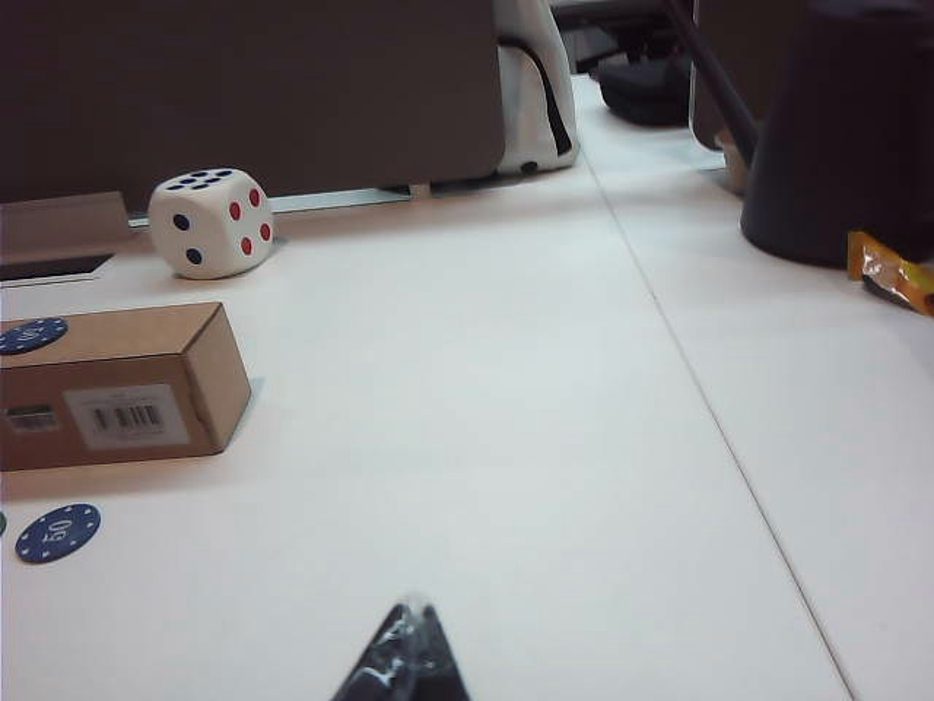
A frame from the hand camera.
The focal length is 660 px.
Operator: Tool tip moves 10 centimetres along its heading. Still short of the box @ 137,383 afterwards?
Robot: yes
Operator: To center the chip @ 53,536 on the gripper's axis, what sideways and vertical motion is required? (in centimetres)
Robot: Move 20.6 centimetres left and 17.3 centimetres down.
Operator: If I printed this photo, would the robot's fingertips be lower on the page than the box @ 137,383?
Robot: Yes.
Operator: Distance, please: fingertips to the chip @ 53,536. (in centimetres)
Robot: approx 31.7 centimetres
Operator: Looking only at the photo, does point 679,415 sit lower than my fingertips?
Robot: No.
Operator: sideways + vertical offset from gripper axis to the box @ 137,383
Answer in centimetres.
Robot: The gripper should go 17.7 centimetres left and 12.2 centimetres down.
